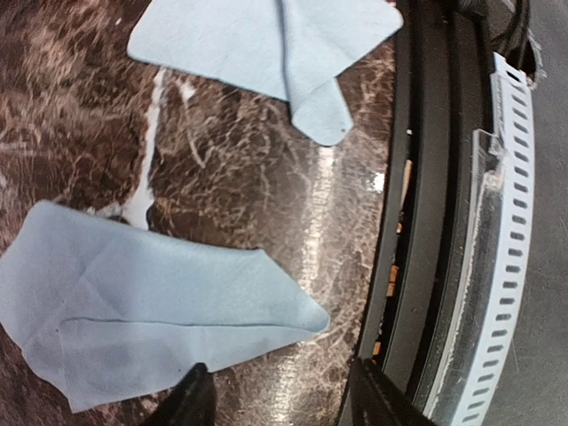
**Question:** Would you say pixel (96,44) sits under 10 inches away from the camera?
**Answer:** Yes.

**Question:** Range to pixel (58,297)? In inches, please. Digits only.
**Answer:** 4.5

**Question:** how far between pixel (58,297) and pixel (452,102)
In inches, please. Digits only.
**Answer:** 9.4

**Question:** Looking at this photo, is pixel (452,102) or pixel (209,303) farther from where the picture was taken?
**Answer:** pixel (452,102)

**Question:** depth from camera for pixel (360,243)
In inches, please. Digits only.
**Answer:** 5.5

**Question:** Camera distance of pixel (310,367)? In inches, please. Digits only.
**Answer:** 5.3

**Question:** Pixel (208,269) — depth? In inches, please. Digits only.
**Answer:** 5.0

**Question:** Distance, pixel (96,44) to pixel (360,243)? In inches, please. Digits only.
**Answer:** 6.6

